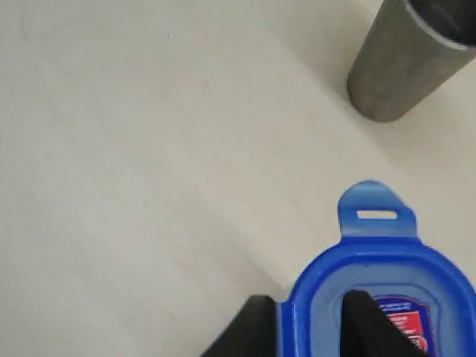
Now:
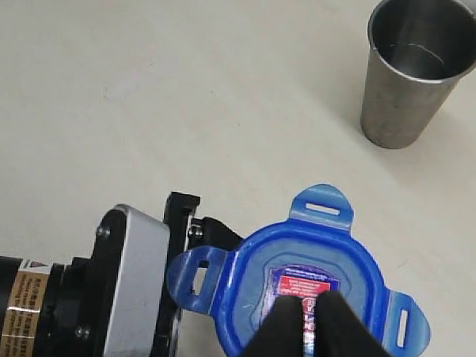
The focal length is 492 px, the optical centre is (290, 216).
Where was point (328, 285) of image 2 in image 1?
[417, 314]
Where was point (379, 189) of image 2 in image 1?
[369, 168]
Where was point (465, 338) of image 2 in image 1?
hidden
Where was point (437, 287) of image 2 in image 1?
hidden
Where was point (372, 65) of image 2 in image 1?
[390, 20]
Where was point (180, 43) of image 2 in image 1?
out of view
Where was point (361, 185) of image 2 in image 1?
[349, 162]
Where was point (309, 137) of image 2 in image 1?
[290, 102]
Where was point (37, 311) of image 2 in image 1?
moved
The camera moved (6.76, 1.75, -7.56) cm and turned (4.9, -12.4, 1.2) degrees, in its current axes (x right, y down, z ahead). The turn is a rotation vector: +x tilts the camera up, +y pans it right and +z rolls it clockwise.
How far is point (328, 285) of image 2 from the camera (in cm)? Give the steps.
Same point in image 1: (417, 314)
Lens distortion: small
Without the rotation = (417, 314) rotated by (-4.9, 12.4, -1.2) degrees = (547, 365)
Disparity in x = 547 - 328 = 219 px
Pixels from centre = 547 - 290 = 257 px
Depth = (focal length * move right - pixels from centre * move ahead) / disparity = (492 * 6.76 - 257 * (-7.56)) / 219 = (3325.92 - (-1942.92)) / 219 = 5268.84 / 219 = 24.1 cm
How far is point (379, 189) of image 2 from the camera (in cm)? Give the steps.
Same point in image 1: (369, 168)
Lens distortion: small
Without the rotation = (369, 168) rotated by (-4.9, 12.4, -1.2) degrees = (483, 206)
Disparity in x = 483 - 379 = 104 px
Pixels from centre = 483 - 290 = 193 px
Depth = (focal length * move right - pixels from centre * move ahead) / disparity = (492 * 6.76 - 193 * (-7.56)) / 104 = (3325.92 - (-1459.08)) / 104 = 4785 / 104 = 46.0 cm
